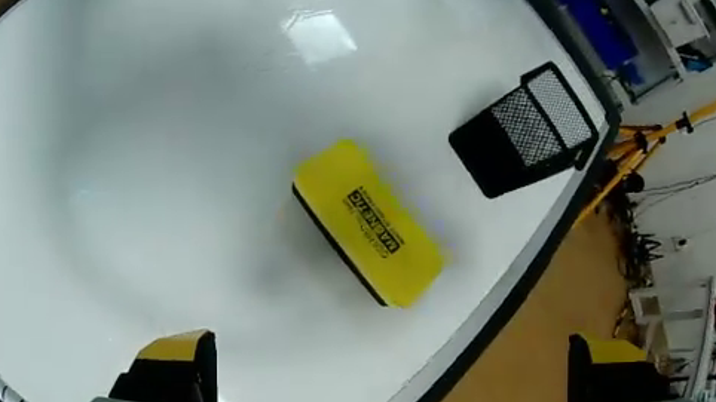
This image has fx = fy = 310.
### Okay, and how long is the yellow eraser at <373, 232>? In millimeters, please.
I make the yellow eraser at <373, 232> about 111 millimeters.

